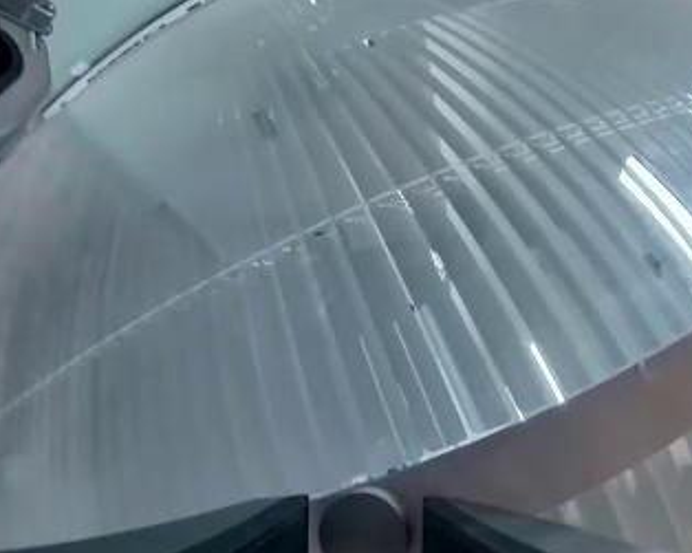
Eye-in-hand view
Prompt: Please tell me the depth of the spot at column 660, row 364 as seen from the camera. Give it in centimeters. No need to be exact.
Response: 9 cm

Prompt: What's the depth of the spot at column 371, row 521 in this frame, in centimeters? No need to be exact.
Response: 9 cm

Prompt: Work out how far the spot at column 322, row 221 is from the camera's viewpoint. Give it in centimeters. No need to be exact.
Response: 21 cm

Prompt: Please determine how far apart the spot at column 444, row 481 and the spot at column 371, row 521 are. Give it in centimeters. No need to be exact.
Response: 3 cm

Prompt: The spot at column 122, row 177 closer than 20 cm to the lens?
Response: no

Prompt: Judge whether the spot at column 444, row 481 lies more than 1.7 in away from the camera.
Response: yes

